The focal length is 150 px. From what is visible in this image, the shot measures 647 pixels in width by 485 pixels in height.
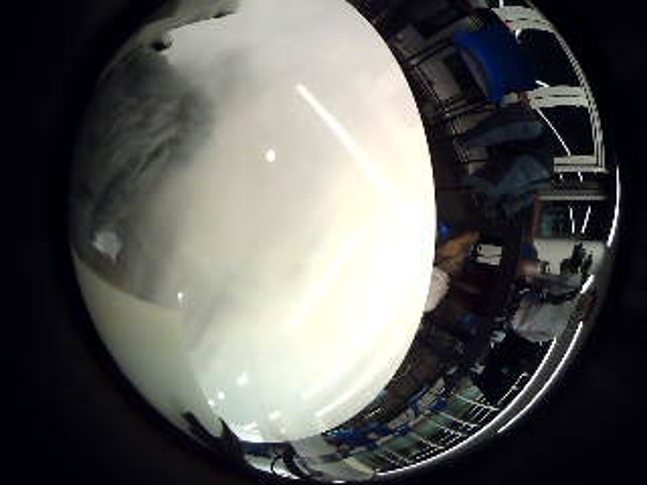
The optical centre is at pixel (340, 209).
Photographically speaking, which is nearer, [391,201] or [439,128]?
[391,201]

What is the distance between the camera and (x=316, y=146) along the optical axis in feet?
0.233

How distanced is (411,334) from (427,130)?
1733mm

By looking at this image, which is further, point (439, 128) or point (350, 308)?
point (439, 128)

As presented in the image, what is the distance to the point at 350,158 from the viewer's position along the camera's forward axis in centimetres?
8.0

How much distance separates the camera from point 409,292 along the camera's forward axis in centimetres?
10.8

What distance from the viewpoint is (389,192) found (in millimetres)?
93

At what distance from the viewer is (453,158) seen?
5.274 ft

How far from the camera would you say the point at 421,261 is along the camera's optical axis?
4.45 inches

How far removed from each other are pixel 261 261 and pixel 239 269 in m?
0.011

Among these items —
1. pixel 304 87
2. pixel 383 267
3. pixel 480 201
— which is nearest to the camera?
pixel 304 87

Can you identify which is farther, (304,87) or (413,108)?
(413,108)

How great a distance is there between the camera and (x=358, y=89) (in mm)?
82

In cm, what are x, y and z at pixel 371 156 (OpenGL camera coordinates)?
(1.7, 2.9, -8.6)

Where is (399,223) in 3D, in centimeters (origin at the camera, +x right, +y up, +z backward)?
(3.8, -1.2, -9.8)

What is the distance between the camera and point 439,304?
1228mm

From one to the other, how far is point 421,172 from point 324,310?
0.385ft

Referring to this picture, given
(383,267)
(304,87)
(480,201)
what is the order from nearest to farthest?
(304,87) < (383,267) < (480,201)

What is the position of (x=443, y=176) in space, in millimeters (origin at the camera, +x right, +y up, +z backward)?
(1131, 325, -1482)

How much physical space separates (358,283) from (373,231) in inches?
1.30

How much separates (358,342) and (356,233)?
0.087 metres

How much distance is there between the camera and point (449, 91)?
54.11 inches

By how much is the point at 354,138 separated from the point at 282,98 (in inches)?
1.76
